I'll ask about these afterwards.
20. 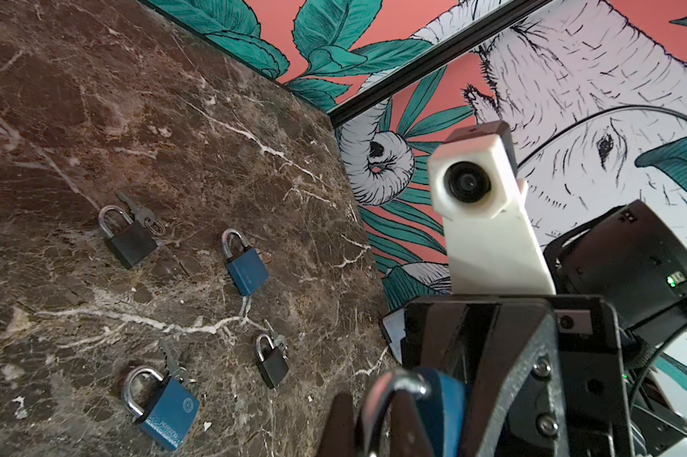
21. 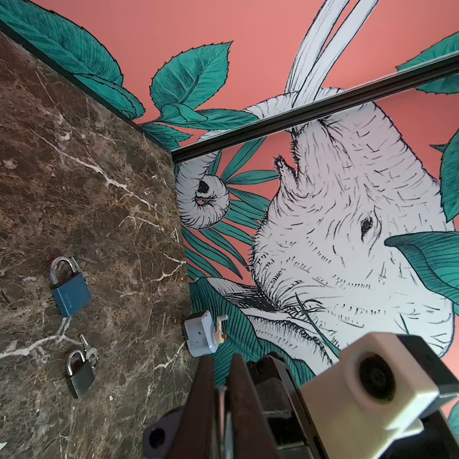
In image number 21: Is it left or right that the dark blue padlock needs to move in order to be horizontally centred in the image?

right

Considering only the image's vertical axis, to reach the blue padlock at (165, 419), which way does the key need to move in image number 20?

down

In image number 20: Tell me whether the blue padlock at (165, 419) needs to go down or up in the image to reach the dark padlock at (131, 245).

up

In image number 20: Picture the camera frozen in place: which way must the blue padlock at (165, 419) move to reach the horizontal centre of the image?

right

